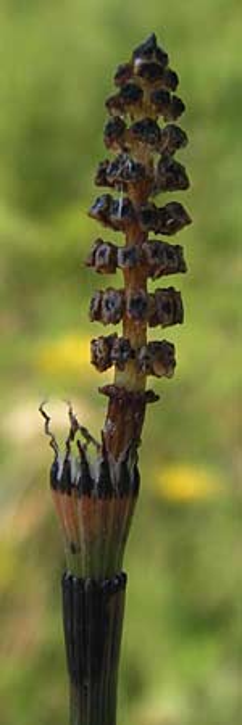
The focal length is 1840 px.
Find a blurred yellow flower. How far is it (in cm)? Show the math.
Pixel: (186, 482)
Endpoints: (154, 479), (220, 484)
Apparent span = sqrt((220 - 154)**2 + (484 - 479)**2) = 66 px
Physical span ~ 2.3 cm
Distance = focal length * physical span / apparent span = 1840 * 2.3 / 66 = 64.1 cm
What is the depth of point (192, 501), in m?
0.635
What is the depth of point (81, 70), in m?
0.652
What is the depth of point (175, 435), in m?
0.641
